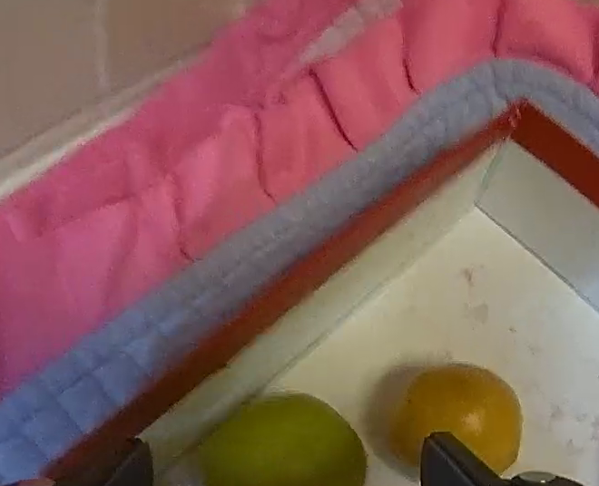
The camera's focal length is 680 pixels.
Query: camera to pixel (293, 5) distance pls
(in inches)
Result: 11.8 inches
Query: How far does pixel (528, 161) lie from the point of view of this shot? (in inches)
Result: 10.2 inches
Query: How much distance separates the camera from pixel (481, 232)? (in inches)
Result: 11.3 inches
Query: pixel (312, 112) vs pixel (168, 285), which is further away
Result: pixel (312, 112)
